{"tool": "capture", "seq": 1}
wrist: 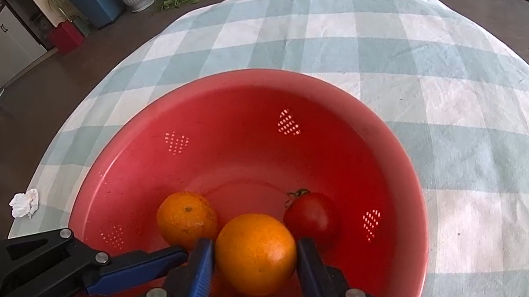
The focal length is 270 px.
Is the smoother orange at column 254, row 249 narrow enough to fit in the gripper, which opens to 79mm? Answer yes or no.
yes
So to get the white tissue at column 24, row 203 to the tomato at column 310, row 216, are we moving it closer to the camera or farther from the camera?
closer
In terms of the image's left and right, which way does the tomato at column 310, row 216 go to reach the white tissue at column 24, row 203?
left
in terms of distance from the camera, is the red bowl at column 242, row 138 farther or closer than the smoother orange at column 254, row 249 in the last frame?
farther
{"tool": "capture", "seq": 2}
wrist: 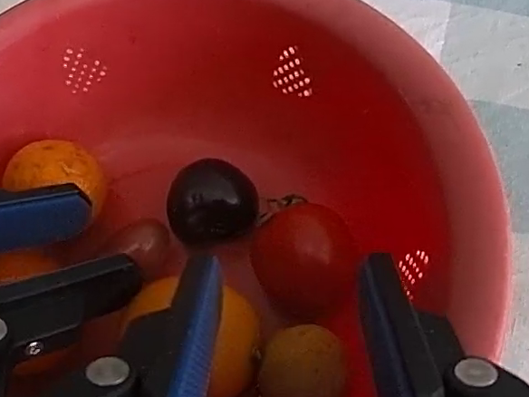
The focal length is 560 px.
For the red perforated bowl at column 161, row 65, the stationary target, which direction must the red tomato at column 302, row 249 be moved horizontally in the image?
left
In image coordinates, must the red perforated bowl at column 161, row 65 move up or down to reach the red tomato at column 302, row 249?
down
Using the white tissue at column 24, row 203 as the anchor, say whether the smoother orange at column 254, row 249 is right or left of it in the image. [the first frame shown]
right
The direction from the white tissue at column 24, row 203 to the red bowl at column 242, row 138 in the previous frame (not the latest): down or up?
up
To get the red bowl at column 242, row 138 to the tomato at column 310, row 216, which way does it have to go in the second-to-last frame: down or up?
down
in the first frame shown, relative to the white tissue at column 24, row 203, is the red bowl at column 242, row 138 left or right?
right
